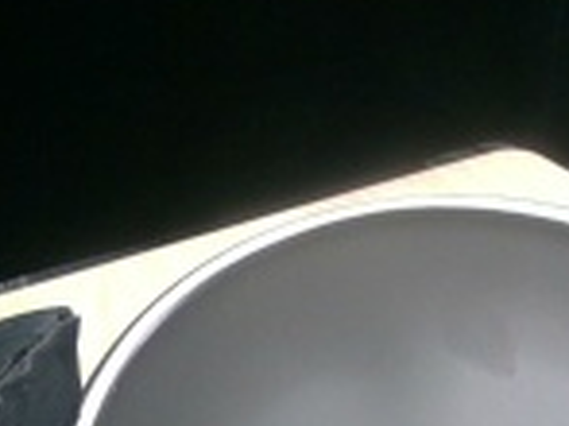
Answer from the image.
Pixel (392, 29) lies at roughly 103.4 cm from the camera.
Pixel (83, 149) has a depth from the camera of 86.7 cm.
Measured from the camera, pixel (207, 149) is 95.8 cm away.
